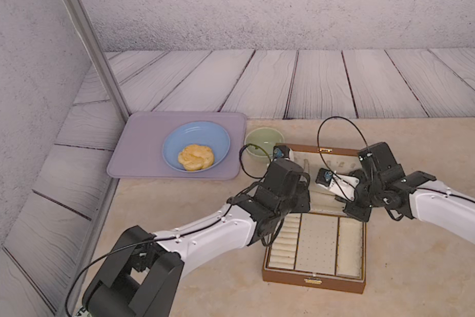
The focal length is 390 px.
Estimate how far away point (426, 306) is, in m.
0.863
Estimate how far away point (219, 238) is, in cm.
56.8
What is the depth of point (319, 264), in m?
0.864
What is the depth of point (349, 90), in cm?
118.0
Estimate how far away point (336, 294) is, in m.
0.876
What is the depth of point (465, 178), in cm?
109.3
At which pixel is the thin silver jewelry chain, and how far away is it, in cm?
(212, 280), 90.3 cm
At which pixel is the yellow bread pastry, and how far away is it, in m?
(194, 157), 1.096 m
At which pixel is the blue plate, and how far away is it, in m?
(192, 132), 1.190 m
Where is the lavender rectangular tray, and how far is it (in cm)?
(147, 131), 120.8 cm
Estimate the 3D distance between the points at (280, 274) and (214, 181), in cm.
34.8
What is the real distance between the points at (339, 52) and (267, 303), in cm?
67.9
